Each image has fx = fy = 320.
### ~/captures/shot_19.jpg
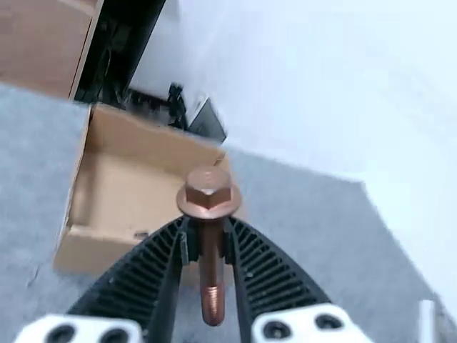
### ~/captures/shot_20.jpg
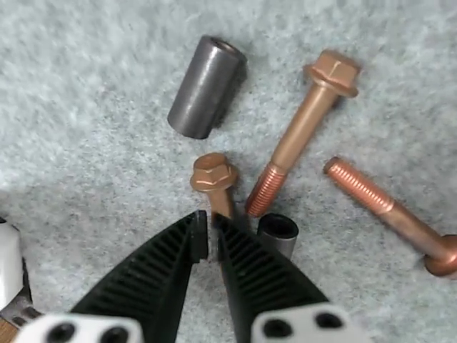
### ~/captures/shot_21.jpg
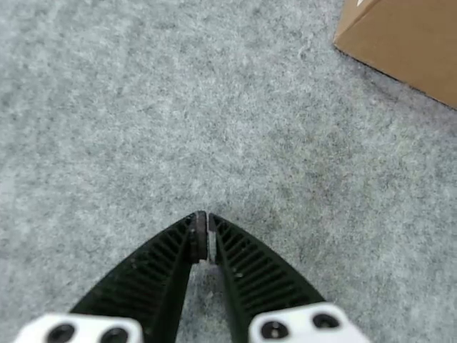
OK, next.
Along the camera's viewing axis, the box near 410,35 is 15.8 cm out.
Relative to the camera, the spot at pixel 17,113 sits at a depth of 13.5 cm.
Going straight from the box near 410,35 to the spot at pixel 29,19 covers 17.8 cm.
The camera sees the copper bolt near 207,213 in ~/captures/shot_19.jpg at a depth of 11.5 cm.
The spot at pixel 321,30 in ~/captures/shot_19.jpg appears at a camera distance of 81.6 cm.
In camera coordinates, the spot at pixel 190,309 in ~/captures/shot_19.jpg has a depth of 33.7 cm.
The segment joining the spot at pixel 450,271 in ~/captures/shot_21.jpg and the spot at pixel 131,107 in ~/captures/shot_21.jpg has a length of 17.5 cm.
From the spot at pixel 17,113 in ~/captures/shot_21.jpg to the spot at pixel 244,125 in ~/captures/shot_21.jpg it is 9.8 cm.
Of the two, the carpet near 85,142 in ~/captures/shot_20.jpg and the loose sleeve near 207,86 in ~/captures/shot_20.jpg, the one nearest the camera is the loose sleeve.
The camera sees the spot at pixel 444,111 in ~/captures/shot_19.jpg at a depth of 58.1 cm.
